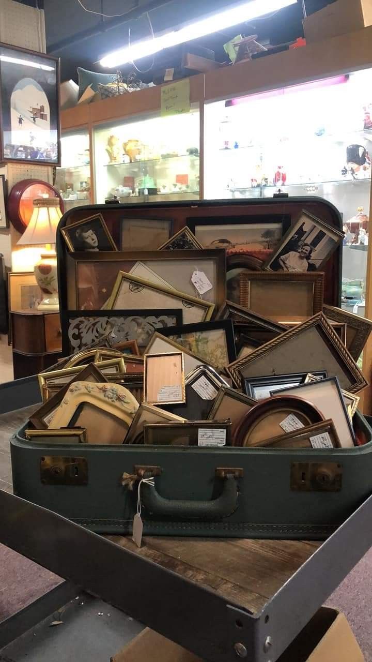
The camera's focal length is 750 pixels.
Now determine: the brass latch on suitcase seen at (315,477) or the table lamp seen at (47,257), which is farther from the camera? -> The table lamp
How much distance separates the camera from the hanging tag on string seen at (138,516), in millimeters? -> About 1228 millimeters
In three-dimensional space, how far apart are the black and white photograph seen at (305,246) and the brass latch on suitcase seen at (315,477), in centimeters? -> About 66.8 centimeters
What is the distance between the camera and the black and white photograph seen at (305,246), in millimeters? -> About 1713 millimeters
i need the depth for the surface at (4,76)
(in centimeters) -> About 325.8 centimeters
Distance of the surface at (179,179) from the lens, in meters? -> About 3.784 meters
